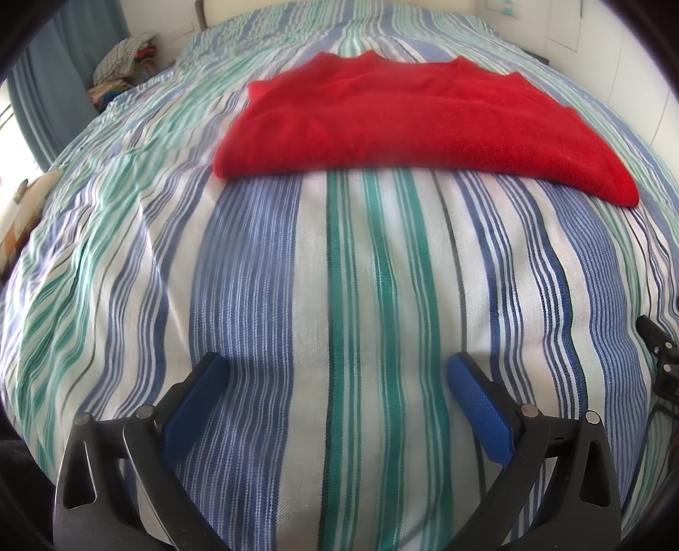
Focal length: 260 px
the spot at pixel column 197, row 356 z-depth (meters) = 0.094
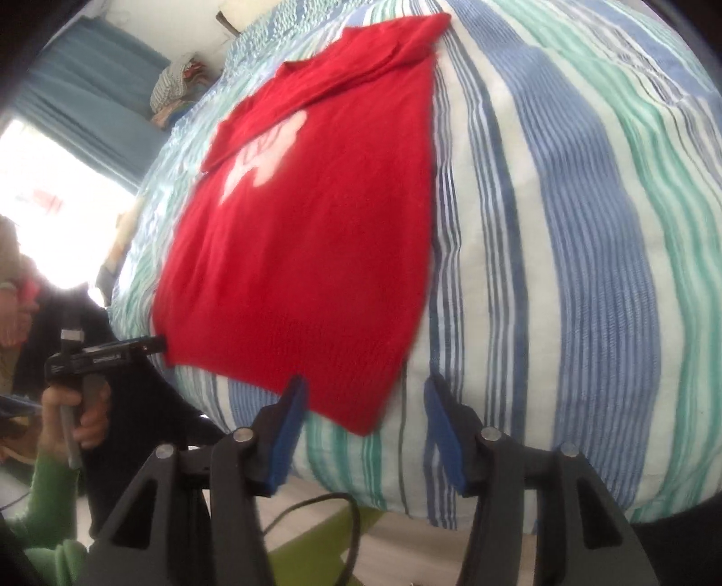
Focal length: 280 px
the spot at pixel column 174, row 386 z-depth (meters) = 0.266
